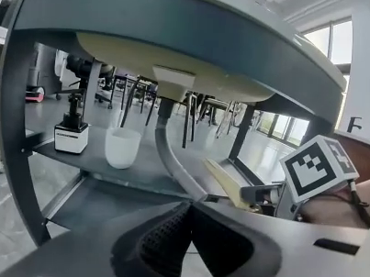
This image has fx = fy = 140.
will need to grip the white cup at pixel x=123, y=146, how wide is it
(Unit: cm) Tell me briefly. Looks like 7.5cm.
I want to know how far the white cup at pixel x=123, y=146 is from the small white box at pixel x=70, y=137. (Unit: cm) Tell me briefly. Close to 13.5cm.
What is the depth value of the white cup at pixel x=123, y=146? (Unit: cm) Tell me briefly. Roughly 28.4cm from the viewpoint.
